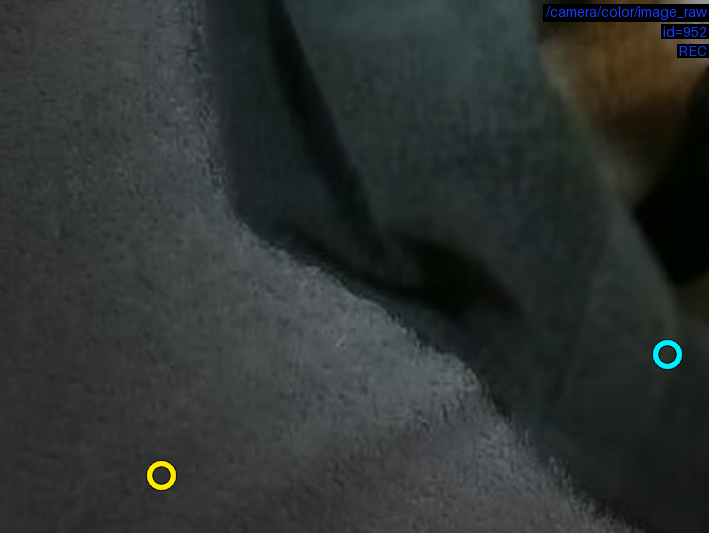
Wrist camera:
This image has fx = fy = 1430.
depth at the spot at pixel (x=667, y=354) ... 332 mm
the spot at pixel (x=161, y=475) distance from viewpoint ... 341 mm
